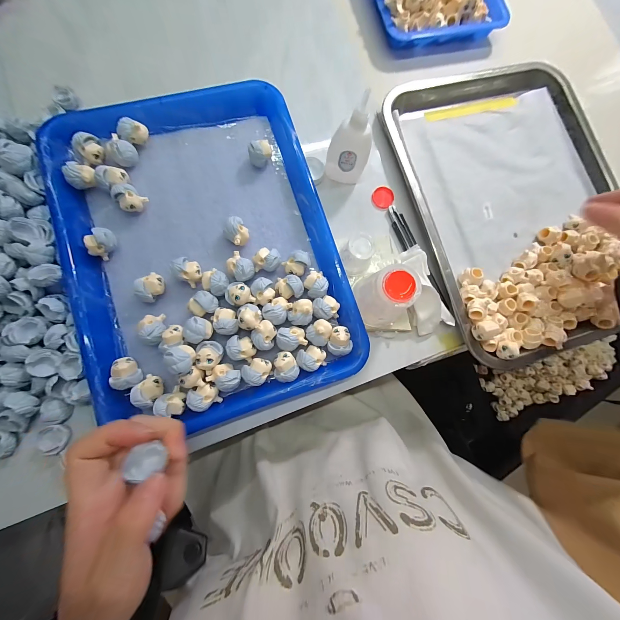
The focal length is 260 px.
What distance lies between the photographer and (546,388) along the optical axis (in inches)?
19.65

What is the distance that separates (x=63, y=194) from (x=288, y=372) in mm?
280

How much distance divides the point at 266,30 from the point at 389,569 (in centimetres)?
53.9

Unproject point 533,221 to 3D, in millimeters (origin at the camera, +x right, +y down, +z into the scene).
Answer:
(273, -109, 318)

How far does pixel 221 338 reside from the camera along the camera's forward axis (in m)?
0.259

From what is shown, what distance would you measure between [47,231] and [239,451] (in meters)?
0.312

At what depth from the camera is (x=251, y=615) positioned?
0.155 m

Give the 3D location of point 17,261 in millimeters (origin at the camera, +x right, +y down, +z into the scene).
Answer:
(-266, -44, 236)

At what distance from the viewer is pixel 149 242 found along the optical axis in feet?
0.872

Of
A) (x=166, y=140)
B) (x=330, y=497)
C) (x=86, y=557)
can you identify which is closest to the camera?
(x=86, y=557)

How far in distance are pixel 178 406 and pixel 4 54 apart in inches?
17.31

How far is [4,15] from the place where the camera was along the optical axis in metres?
0.300

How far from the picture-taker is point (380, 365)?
0.928ft

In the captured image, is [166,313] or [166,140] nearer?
[166,313]

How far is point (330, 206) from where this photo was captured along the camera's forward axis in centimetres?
30.4

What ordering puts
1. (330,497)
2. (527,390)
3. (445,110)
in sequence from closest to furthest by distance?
(330,497), (445,110), (527,390)

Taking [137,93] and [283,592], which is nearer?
[283,592]

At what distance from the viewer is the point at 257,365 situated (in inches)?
9.44

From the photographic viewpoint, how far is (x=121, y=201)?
255mm

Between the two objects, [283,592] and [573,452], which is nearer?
[283,592]

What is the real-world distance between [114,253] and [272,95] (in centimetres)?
23.8

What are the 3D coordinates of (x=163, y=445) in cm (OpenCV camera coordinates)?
(-9.6, 8.8, 17.0)

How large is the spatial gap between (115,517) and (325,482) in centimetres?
16.2
